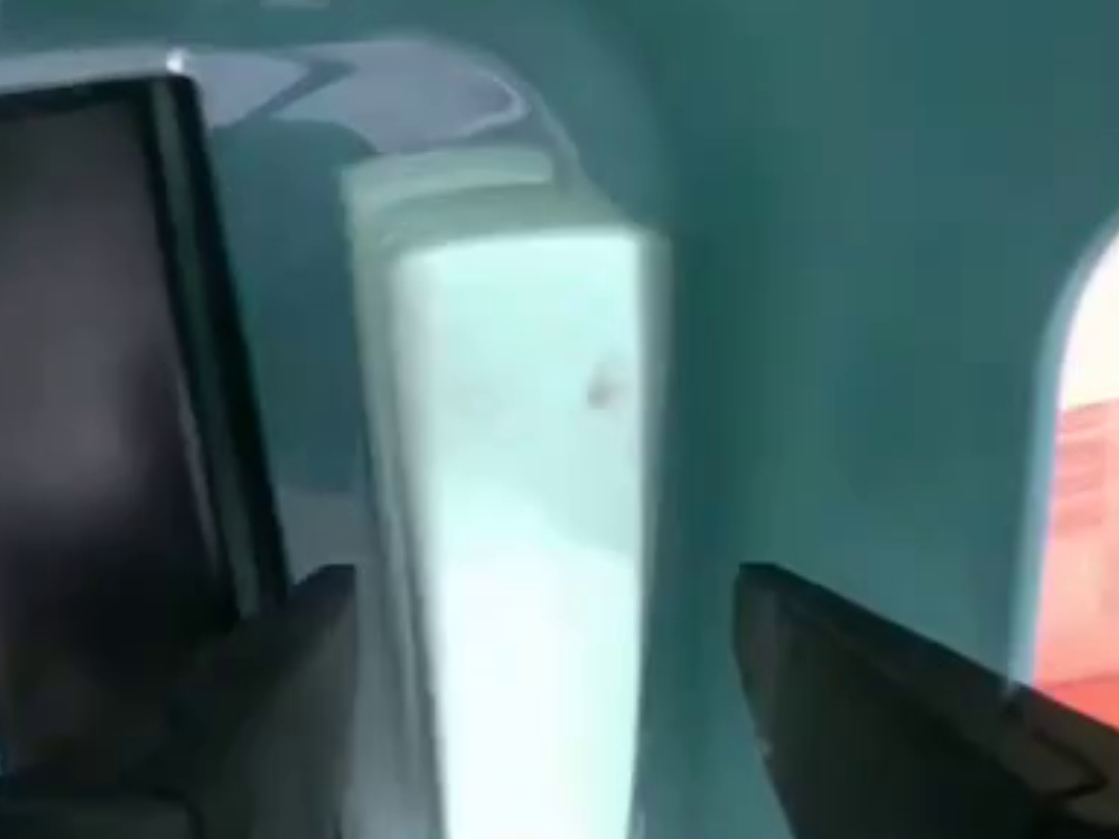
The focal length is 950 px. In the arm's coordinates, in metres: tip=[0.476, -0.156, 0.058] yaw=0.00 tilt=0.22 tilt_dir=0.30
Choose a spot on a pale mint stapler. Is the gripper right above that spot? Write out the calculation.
Pale mint stapler: pixel (506, 480)
Where the gripper would land: (516, 558)
Error right in the picture ≈ -0.002 m
Error up in the picture ≈ 0.010 m
Picture right, in the arm's axes = (cos(yaw), sin(yaw)) = (cos(0.00), sin(0.00)) = (1.000, 0.000)
Picture up, in the arm's axes = (-sin(yaw), cos(yaw)) = (0.000, 1.000)
Move = error right × picture right + error up × picture up = -0.002 × (1.000, 0.000) + 0.010 × (0.000, 1.000) = (-0.002, 0.010) m
New position = tip + move = (0.476, -0.156) + (-0.002, 0.010) = (0.474, -0.146) m
Length of the move = √((-0.002)² + 0.010²) = 0.010 m
Lined up (within 0.02 m)? 0.010 < 0.02, so yes
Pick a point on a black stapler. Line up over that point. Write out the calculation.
Black stapler: pixel (62, 375)
Where the gripper would land: (516, 558)
Error right in the picture ≈ -0.053 m
Error up in the picture ≈ 0.024 m
Picture right, in the arm's axes = (cos(yaw), sin(yaw)) = (cos(0.00), sin(0.00)) = (1.000, 0.000)
Picture up, in the arm's axes = (-sin(yaw), cos(yaw)) = (0.000, 1.000)
Move = error right × picture right + error up × picture up = -0.053 × (1.000, 0.000) + 0.024 × (0.000, 1.000) = (-0.053, 0.024) m
New position = tip + move = (0.476, -0.156) + (-0.053, 0.024) = (0.423, -0.132) m
Length of the move = √((-0.053)² + 0.024²) = 0.058 m
Lined up to begin with (within 0.02 m)? 0.058 ≥ 0.02, so no
